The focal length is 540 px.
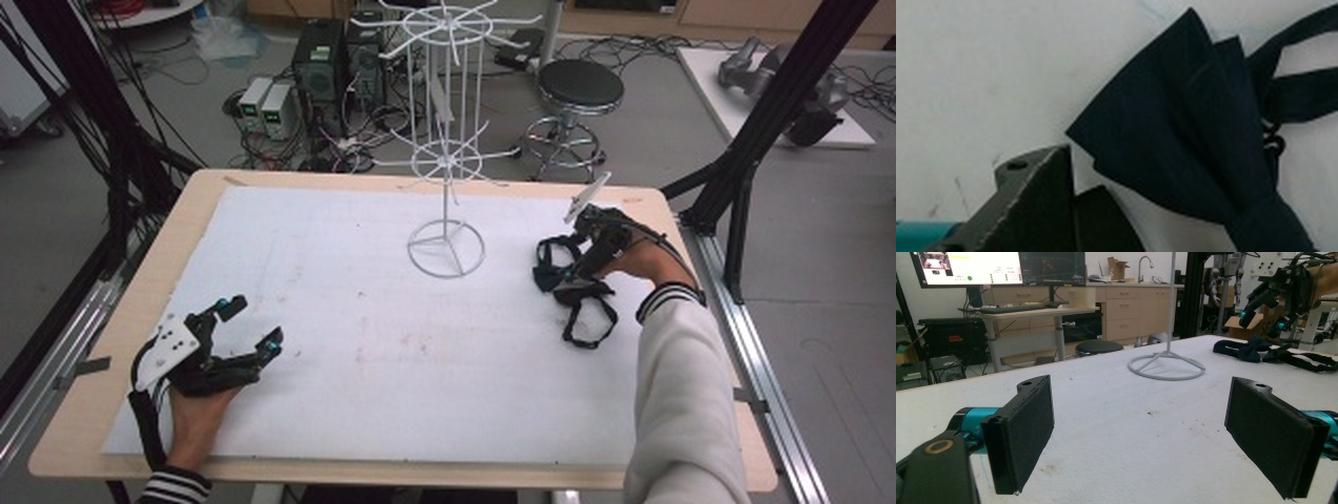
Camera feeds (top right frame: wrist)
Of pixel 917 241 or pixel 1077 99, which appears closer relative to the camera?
pixel 917 241

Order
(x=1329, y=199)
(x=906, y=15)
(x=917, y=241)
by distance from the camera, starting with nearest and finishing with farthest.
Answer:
1. (x=917, y=241)
2. (x=1329, y=199)
3. (x=906, y=15)

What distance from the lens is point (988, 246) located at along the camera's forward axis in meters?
0.072

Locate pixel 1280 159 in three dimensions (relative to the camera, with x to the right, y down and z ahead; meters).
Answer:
(0.046, 0.009, 0.146)

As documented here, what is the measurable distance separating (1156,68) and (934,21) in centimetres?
6.5

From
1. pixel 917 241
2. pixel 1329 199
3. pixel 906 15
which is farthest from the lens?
pixel 906 15

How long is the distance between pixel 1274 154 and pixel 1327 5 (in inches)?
1.98

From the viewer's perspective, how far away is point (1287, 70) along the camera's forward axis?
150 mm

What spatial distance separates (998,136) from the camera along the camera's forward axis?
0.156m

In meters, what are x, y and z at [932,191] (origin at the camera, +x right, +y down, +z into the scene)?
(-0.049, 0.018, 0.156)

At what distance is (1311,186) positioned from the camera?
0.144 m

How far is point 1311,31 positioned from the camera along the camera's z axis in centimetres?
14.5

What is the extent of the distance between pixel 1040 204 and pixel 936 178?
75 mm

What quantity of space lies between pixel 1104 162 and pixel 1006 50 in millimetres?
44

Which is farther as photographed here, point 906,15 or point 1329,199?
point 906,15

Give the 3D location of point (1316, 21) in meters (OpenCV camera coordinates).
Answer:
(0.055, -0.029, 0.143)

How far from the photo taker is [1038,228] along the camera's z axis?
0.289ft

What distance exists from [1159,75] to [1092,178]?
0.034m

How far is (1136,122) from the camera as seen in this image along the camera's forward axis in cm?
14.1

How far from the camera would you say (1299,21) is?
145mm

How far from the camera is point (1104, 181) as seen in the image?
0.151m

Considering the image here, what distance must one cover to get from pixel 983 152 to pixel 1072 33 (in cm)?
4.1
